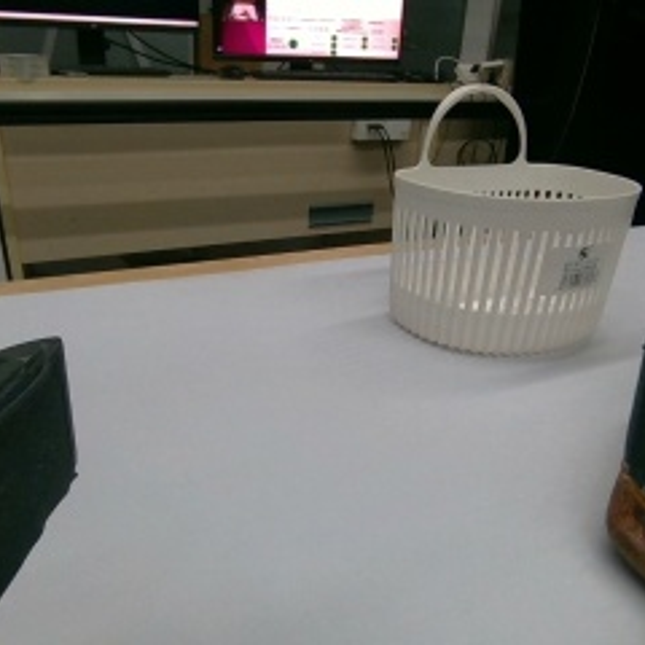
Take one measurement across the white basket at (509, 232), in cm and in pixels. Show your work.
Real size ≈ 14.2 cm
Edges: (395, 192), (615, 263)
Size in the image = √((615 − 395)² + (263 − 192)²) = 231 px
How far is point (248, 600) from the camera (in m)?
0.195
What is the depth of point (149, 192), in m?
1.470
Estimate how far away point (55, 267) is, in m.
1.488
